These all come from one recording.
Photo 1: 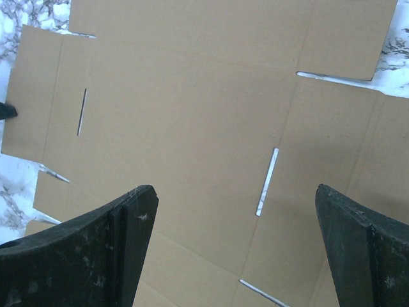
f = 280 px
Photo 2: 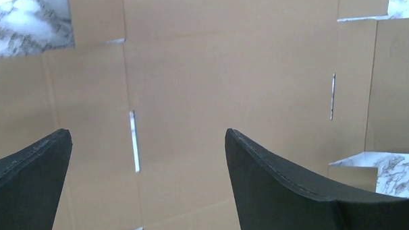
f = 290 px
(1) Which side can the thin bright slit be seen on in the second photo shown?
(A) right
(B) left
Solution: B
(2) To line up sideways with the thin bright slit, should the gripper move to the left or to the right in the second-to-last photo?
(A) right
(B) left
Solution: A
